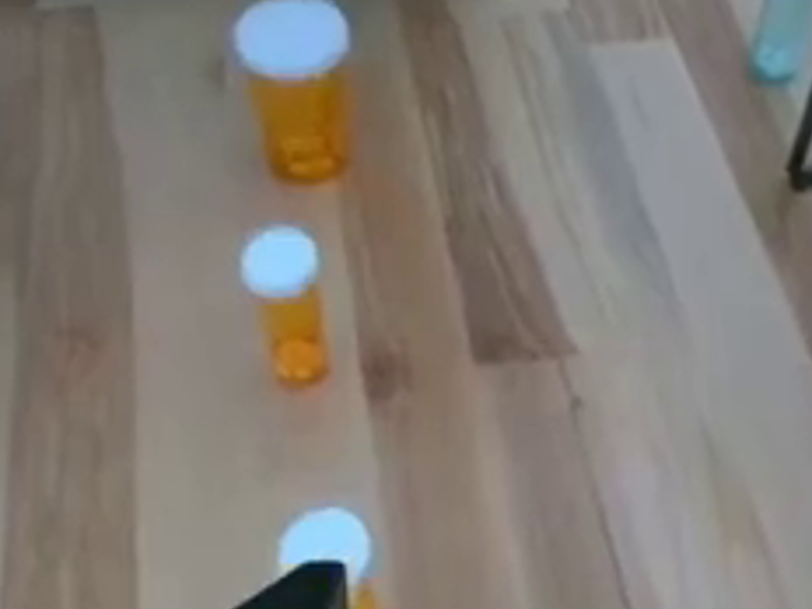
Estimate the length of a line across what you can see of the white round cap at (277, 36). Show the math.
True size: about 4.5 cm
Opposite edges: (236, 36), (348, 36)
Apparent size = 348 - 236 = 112 px
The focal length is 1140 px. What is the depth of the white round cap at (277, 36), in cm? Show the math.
Depth = focal length * true size / apparent size = 1140 * 4.5 / 112 = 45.8 cm
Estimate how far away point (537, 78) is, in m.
0.543
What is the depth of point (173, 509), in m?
0.406
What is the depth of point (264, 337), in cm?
45.1
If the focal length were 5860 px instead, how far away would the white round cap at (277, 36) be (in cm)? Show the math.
Depth = focal length * true size / apparent size = 5860 * 4.5 / 112 = 235.4 cm
